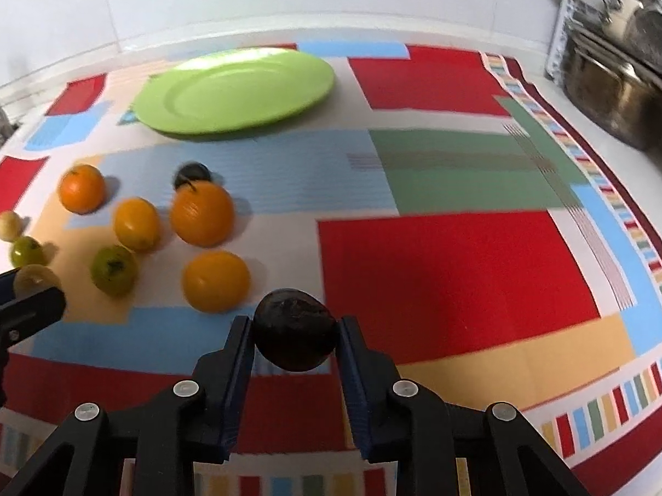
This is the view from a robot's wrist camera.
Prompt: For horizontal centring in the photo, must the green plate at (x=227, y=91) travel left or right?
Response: right

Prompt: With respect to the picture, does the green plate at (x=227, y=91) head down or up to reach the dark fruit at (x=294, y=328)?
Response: down

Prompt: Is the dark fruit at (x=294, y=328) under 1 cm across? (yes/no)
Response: no

